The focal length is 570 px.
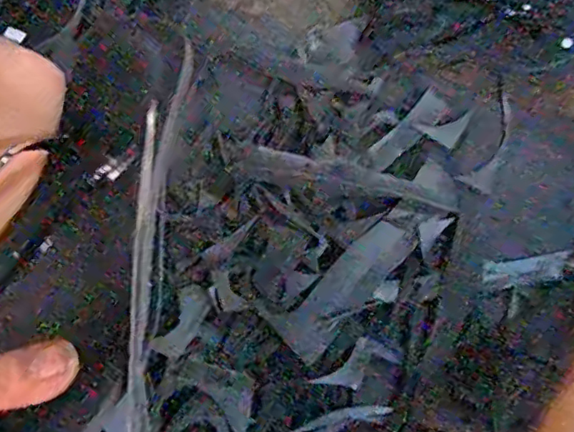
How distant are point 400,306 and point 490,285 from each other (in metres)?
0.102

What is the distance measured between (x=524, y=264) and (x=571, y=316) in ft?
0.239

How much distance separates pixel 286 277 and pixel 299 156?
0.457 ft

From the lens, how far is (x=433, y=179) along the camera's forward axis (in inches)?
26.49

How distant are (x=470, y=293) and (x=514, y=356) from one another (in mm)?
80

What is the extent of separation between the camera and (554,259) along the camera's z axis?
2.024 feet

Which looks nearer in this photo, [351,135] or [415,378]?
[415,378]

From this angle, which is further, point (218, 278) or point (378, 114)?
point (378, 114)

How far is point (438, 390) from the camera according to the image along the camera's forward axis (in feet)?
1.919

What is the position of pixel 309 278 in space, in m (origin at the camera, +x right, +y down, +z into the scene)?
(0.025, 0.069, 0.632)

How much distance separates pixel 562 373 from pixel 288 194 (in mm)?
333

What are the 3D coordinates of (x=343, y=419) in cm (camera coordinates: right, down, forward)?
(5.9, 21.1, 59.0)

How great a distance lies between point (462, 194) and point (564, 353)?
0.204m

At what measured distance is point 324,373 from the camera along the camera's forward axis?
0.609 metres

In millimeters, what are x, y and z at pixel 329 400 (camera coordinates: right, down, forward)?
(45, 194, 600)

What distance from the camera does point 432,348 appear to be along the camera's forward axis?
606 millimetres

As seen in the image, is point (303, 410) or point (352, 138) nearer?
point (303, 410)

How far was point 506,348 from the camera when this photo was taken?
1.920 ft

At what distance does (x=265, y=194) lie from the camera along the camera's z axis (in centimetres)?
63.8

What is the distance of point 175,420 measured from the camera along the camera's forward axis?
1.864 feet

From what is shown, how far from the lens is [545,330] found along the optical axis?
0.583m
